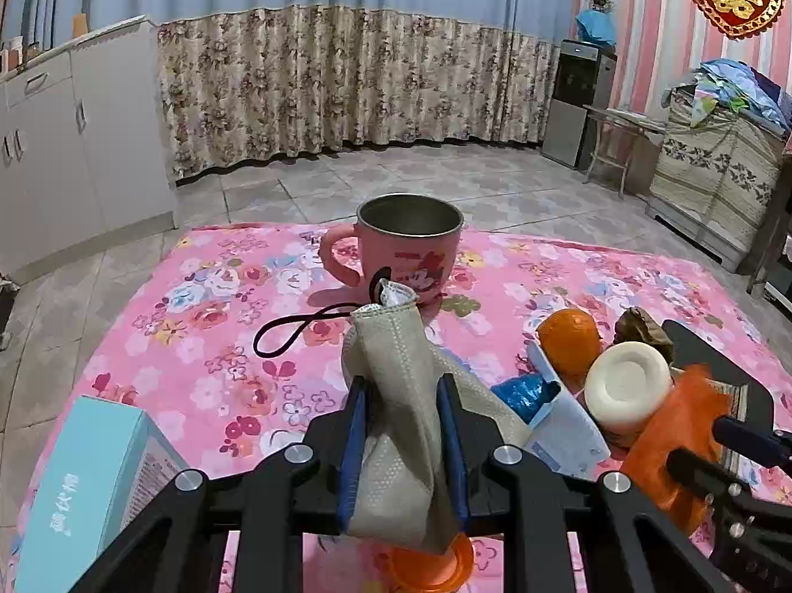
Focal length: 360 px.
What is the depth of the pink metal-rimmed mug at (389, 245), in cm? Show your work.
Actual span ≈ 9.6 cm
Opposite edges: (327, 232), (455, 259)
Span in the image = sqrt((455 - 327)^2 + (259 - 232)^2) = 131 px
Distance = focal length * actual span / span in the image = 360 * 9.6 / 131 = 26.4 cm
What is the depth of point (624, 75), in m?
2.015
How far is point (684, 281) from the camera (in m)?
0.355
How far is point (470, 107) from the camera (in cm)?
237.8
